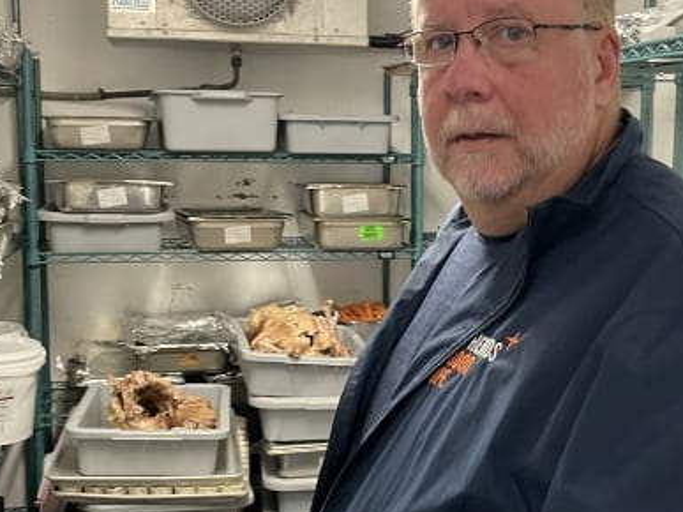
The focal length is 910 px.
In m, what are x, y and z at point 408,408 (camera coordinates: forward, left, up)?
(0.95, -0.07, -0.16)

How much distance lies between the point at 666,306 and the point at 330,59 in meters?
2.93

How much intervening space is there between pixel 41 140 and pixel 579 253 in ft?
8.92

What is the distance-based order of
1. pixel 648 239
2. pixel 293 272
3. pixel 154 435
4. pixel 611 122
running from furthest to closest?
1. pixel 293 272
2. pixel 154 435
3. pixel 611 122
4. pixel 648 239

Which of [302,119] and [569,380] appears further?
[302,119]

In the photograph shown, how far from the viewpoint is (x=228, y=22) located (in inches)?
111

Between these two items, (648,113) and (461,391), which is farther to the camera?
(648,113)

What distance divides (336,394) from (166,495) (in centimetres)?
59

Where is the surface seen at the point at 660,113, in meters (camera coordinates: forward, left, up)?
(2.91, -1.04, 0.46)

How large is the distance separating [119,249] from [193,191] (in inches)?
20.8

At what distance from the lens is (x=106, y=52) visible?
11.1 feet

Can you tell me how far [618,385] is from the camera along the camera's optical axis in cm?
69

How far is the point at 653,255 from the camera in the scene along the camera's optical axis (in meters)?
0.76

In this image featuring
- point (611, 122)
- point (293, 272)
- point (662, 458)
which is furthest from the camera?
point (293, 272)

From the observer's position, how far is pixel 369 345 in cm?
119

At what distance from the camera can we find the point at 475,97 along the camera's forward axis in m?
0.98

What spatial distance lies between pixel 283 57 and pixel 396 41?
0.46 meters

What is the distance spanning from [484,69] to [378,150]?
216 centimetres

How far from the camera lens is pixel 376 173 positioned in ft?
11.8

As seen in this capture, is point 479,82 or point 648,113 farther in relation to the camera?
point 648,113

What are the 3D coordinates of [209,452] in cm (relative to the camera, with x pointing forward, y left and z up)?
(242, 35, -52)

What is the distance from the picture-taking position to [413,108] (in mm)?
3423

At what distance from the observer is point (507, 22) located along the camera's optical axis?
0.96 metres
